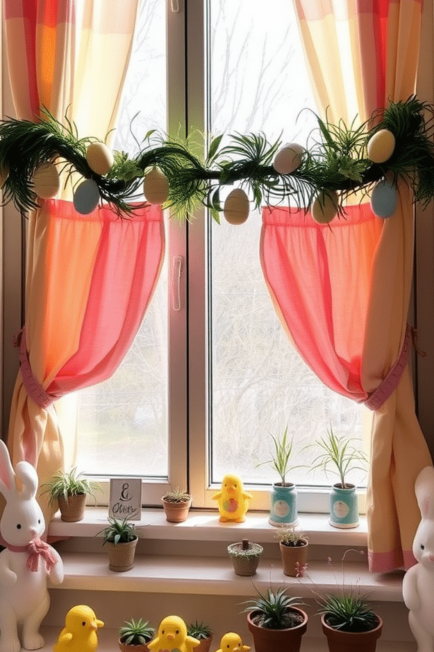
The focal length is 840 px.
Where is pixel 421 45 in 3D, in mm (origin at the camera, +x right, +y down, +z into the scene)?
(523, -717, 2114)

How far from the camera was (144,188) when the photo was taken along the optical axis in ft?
6.49

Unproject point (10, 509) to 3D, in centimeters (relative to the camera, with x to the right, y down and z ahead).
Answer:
(-48, 43, 202)

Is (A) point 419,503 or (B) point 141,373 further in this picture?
(B) point 141,373

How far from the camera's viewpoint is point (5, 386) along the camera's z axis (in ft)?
7.53

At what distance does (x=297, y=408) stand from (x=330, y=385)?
163 mm

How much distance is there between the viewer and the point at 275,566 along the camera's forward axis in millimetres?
2142

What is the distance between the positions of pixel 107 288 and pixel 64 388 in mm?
279

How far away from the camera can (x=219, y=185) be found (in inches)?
80.6

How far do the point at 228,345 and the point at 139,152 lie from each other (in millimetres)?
556

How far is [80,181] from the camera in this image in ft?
7.09

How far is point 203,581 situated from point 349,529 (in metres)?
0.38

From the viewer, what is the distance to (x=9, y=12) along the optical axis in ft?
6.92

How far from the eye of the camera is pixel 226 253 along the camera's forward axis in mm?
2250

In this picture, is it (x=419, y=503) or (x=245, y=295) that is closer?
(x=419, y=503)

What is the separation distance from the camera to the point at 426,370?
2.16 meters

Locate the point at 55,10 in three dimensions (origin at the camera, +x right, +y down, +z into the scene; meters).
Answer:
(-0.41, -0.80, 2.11)

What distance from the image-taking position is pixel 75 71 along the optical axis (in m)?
2.14

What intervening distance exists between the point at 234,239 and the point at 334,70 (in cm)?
51

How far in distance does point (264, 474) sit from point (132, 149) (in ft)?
3.06
